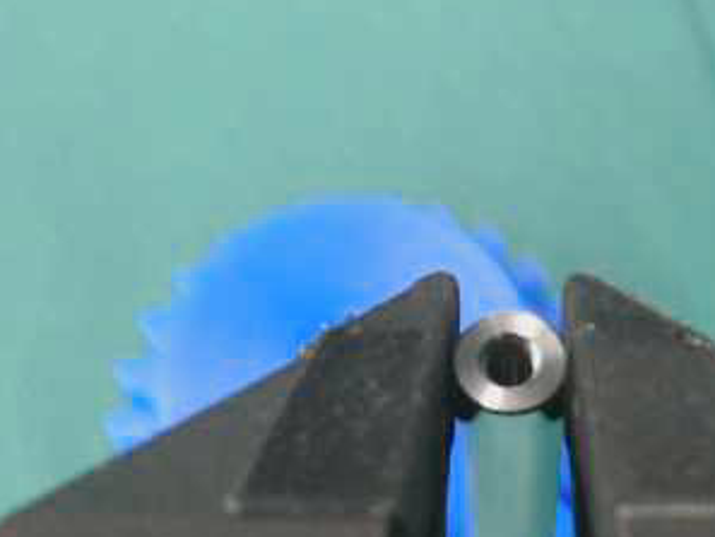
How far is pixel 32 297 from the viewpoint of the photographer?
0.30 m

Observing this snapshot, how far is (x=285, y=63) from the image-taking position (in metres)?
0.33

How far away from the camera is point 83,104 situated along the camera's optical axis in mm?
328

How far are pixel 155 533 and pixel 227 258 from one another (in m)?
0.16

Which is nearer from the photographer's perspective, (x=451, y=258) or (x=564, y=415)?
(x=564, y=415)

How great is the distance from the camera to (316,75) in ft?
1.07

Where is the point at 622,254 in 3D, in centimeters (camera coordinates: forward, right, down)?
(29.5, 5.0, -0.3)

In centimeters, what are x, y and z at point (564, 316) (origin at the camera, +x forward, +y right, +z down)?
(14.3, 1.9, 0.4)

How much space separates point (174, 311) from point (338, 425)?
0.463 feet

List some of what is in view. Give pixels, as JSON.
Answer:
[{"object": "shaft", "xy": [511, 473]}]

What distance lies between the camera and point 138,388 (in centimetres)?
25.4

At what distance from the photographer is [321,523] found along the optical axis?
95mm

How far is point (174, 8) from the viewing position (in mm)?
340

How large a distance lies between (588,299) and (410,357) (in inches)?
0.87

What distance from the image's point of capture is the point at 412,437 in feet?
0.36

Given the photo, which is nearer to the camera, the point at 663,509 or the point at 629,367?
the point at 663,509
